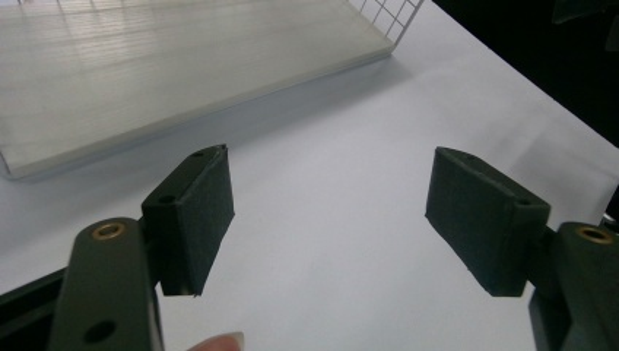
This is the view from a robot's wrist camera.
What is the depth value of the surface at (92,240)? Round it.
7 cm.
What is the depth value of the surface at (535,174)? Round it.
36 cm.
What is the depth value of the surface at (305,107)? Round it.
31 cm.
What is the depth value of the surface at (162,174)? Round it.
23 cm.
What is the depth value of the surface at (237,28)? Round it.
32 cm.
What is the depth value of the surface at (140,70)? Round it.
26 cm.
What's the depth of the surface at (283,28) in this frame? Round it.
34 cm from the camera.
